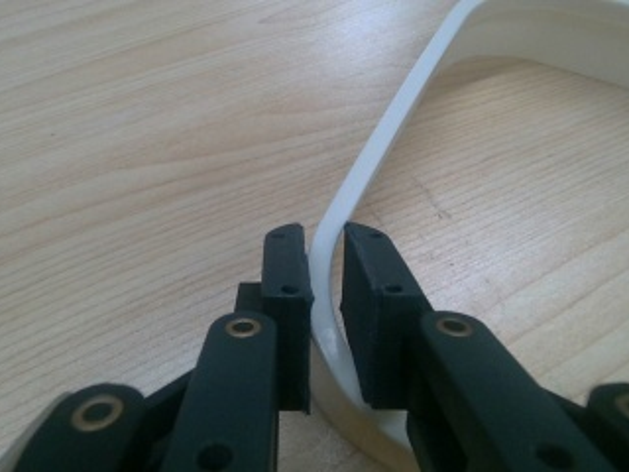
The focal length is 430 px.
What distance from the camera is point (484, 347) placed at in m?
0.070

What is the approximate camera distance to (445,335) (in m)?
0.073

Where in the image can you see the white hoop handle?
[374, 148]

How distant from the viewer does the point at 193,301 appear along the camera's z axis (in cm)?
12.9

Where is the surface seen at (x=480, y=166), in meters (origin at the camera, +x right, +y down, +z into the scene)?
(0.060, -0.025, 0.161)

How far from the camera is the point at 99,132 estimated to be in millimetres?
161

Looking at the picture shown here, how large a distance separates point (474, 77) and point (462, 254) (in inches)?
3.40

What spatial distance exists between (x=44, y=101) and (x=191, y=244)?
3.85 inches

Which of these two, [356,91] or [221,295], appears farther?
[356,91]

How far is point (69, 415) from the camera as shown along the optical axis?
55 millimetres

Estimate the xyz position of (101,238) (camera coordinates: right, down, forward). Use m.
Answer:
(-0.072, 0.001, 0.138)

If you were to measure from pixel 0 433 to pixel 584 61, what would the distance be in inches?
9.54

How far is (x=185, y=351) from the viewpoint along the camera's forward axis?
12.1cm

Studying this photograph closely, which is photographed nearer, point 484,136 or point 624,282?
point 624,282

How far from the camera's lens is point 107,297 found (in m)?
0.128

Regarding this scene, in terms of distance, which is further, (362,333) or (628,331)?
(628,331)

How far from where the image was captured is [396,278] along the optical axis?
0.083m

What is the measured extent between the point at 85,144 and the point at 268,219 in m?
0.079
